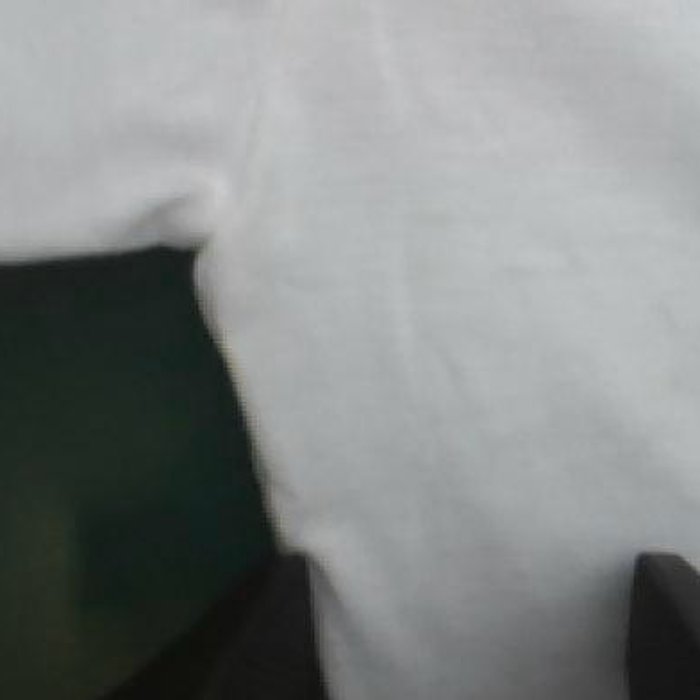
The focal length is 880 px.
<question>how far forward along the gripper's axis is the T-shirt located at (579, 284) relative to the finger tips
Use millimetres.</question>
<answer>approx. 16 mm</answer>
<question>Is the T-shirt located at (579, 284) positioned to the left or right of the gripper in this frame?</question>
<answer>right</answer>
